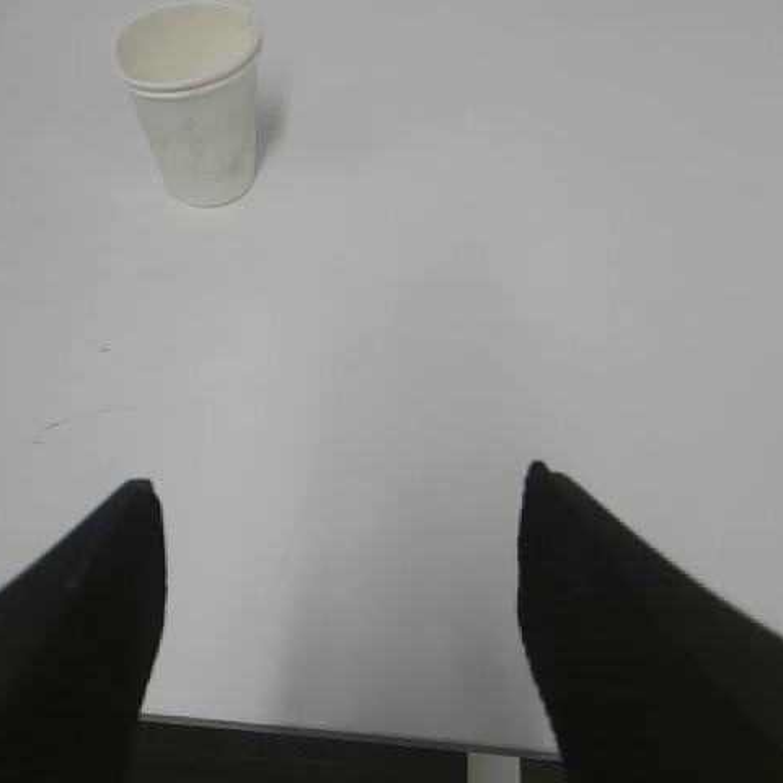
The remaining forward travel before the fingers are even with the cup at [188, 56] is 36.5 centimeters.
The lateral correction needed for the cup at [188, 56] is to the left.
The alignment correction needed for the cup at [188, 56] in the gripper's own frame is 7.5 centimeters to the left and 4.4 centimeters up.
